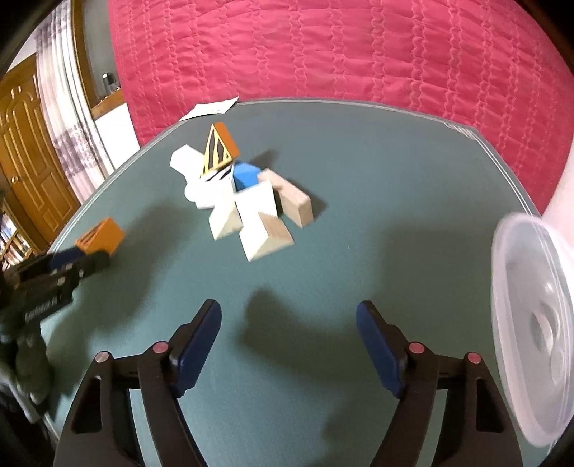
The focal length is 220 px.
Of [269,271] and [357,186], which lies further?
[357,186]

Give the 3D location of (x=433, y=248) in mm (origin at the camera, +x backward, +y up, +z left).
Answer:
(-158, -3, -123)

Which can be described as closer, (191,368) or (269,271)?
(191,368)

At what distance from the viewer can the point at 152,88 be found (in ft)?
1.750

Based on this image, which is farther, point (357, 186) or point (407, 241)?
point (357, 186)

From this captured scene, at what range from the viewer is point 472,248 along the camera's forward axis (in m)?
0.153

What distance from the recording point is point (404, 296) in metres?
0.137

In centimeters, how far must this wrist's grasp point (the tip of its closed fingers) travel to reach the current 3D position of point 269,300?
2.3

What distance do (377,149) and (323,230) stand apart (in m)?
0.173

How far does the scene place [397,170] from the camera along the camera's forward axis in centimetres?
23.3

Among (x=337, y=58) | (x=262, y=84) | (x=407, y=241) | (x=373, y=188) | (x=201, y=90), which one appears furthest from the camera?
(x=201, y=90)

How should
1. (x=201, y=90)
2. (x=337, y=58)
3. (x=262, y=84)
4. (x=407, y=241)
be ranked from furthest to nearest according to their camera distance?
1. (x=201, y=90)
2. (x=262, y=84)
3. (x=337, y=58)
4. (x=407, y=241)

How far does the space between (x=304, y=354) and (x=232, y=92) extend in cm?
66.0

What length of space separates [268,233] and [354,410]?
0.132m

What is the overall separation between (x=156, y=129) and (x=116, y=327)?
2.709 ft

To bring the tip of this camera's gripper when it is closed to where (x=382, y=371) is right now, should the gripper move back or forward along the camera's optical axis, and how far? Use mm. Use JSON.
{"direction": "back", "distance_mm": 58}

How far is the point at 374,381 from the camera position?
0.105 m

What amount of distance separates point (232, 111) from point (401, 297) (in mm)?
511

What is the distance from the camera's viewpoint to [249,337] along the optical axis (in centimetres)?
13.2

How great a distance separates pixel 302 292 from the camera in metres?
0.149

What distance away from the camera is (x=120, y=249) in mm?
196

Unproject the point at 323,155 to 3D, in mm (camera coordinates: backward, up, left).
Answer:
(-263, 112, -45)

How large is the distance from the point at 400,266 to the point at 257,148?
0.244 metres

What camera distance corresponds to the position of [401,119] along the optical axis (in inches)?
13.79

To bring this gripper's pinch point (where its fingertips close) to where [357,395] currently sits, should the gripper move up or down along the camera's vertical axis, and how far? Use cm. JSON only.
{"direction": "down", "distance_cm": 4.9}

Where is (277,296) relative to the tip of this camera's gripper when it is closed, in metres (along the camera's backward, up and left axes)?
(-0.020, 0.002, 0.008)

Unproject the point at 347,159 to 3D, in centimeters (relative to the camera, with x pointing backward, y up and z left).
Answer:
(-25.3, 10.5, -7.4)
